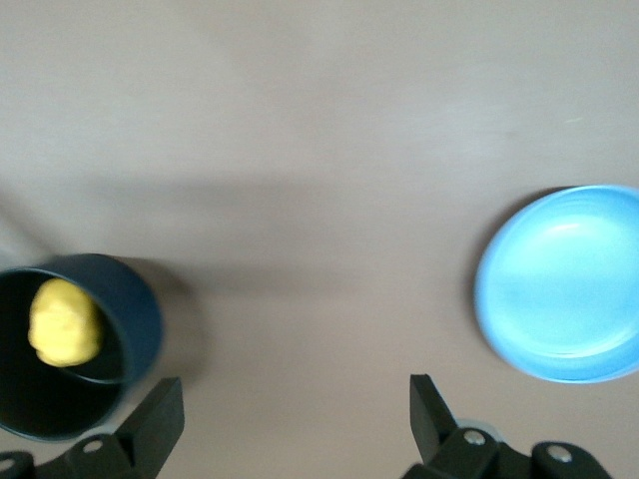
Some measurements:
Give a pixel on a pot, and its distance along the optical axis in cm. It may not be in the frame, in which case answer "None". 140,319, 38 centimetres
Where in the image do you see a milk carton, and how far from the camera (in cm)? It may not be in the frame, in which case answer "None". None
